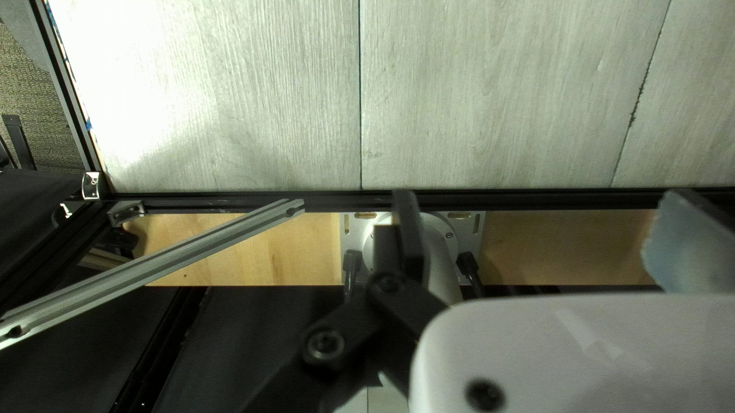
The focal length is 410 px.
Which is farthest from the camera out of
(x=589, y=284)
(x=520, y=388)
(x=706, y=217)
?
(x=589, y=284)

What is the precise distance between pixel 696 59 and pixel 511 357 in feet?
1.684

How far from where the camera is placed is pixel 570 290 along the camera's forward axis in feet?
1.984

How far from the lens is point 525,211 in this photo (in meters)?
0.500

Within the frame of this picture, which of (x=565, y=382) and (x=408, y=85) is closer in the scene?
(x=565, y=382)

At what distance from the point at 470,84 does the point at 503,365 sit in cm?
41.4

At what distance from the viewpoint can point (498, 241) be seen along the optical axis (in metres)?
0.547

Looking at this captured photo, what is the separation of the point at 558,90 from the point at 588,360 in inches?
17.32

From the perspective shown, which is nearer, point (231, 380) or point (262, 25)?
point (262, 25)

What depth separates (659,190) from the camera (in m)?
0.509

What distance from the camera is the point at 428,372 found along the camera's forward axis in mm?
73

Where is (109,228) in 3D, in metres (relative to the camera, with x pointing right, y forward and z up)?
(-0.291, 0.475, -0.028)

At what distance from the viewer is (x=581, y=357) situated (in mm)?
72

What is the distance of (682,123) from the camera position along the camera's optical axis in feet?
1.530

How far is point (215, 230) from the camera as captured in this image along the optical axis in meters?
0.438

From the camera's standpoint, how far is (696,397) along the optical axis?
65mm

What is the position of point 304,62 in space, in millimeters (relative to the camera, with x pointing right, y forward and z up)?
(-62, 432, 149)

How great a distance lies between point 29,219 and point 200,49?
1.081 meters

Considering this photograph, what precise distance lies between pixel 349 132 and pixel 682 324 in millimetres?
414

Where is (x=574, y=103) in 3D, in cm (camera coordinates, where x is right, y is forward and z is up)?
(23.2, 45.4, 11.1)

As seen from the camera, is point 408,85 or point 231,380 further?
point 231,380

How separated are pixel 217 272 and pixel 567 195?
0.472m

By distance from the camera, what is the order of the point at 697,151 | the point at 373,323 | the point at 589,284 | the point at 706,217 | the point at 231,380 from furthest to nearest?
the point at 231,380
the point at 589,284
the point at 697,151
the point at 706,217
the point at 373,323
